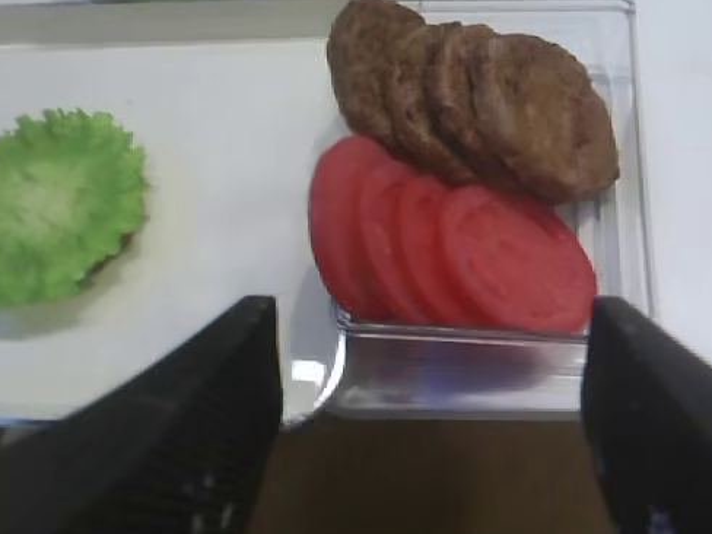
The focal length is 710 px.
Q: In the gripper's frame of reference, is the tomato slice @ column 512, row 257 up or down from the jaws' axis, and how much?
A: Down 72 mm.
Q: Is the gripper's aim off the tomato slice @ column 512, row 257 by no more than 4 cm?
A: Nope.
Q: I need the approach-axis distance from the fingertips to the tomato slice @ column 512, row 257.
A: 183 mm.
